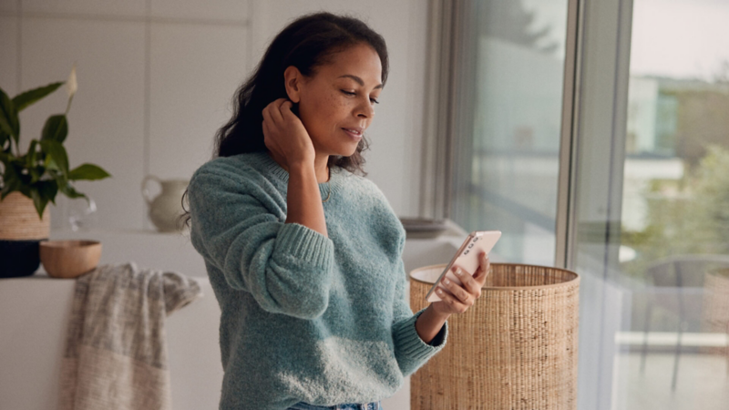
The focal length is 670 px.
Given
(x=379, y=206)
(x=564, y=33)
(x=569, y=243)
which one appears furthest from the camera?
(x=564, y=33)

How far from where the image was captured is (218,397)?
196 centimetres

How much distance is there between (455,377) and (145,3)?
327cm

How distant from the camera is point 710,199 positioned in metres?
1.22

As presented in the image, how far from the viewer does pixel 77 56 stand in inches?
149

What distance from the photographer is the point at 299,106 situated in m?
0.98

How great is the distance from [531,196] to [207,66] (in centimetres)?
222

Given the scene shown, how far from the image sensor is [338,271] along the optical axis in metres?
0.94

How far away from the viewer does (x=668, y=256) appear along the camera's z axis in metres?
1.35

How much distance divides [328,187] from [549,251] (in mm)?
1406

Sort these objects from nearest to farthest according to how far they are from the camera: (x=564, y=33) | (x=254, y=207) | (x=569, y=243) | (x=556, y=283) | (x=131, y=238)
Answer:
1. (x=254, y=207)
2. (x=556, y=283)
3. (x=569, y=243)
4. (x=564, y=33)
5. (x=131, y=238)

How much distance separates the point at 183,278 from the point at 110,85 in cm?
224

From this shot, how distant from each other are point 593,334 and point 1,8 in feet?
11.8

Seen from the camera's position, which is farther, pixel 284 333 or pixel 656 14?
pixel 656 14

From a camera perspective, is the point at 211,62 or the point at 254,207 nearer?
the point at 254,207

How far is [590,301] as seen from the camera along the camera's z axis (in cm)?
173

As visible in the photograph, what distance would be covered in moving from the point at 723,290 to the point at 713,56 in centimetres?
42

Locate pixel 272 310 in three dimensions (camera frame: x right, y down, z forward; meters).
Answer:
(-0.11, 0.13, 0.82)

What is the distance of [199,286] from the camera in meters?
1.98

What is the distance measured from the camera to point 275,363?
0.88m

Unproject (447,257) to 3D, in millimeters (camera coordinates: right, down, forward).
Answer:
(366, 230, 2922)

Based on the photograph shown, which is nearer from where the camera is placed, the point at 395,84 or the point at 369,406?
the point at 369,406

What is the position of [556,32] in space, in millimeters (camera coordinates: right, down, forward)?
(652, -587, 2266)
